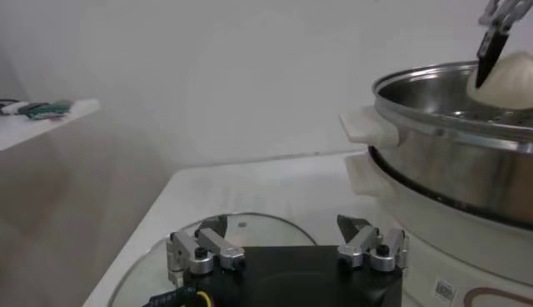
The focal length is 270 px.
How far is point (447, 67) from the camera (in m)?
0.387
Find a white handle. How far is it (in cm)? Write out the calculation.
Position in the image: (371, 130)
Edge pixels: (349, 139), (388, 121)
Apparent size = sqrt((388 - 349)^2 + (139 - 121)^2) = 43 px
Physical size ≈ 4.3 cm
Depth = focal length * physical size / apparent size = 270 * 4.3 / 43 = 27.0 cm
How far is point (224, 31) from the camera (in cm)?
56.7
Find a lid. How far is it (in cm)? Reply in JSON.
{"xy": [256, 229], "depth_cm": 44.3}
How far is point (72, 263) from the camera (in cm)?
84.6
